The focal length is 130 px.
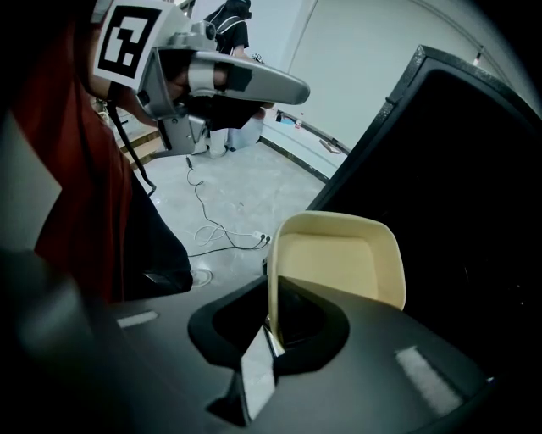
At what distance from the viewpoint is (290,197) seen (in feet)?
4.02

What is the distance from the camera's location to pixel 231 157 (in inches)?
53.41

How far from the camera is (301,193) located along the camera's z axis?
4.273ft

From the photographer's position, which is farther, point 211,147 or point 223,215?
point 211,147

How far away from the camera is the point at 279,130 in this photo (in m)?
1.45

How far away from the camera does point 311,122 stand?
1.31 metres

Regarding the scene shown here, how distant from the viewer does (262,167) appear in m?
1.38

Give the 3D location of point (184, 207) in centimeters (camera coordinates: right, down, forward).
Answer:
(-69.2, -6.1, 88.8)

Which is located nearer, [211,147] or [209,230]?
[209,230]

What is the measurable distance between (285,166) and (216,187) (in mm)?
866

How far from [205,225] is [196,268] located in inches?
11.90

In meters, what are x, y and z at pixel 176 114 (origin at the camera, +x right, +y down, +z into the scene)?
(-0.095, -0.100, 0.089)

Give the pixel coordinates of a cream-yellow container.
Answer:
(334, 258)

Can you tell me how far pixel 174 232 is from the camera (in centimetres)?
76.6

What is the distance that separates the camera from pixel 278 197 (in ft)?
3.91

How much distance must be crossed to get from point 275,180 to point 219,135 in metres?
0.79

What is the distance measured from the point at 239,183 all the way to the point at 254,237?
558 millimetres

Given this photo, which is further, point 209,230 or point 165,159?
point 165,159
